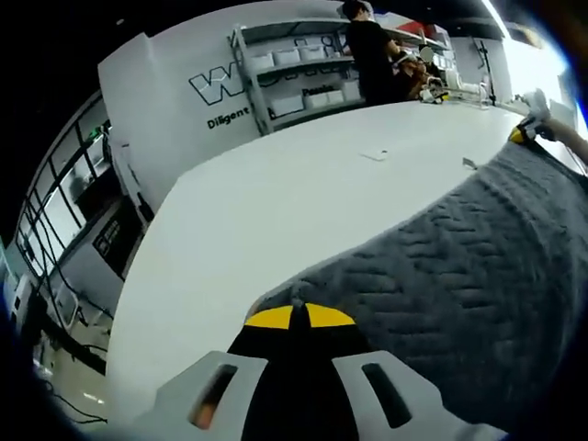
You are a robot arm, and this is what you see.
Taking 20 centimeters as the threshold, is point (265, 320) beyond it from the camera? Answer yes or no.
No
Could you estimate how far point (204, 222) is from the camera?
27.9 centimeters
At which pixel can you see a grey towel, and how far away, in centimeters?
(459, 277), 10.0 centimeters
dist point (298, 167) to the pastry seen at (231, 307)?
Not visible
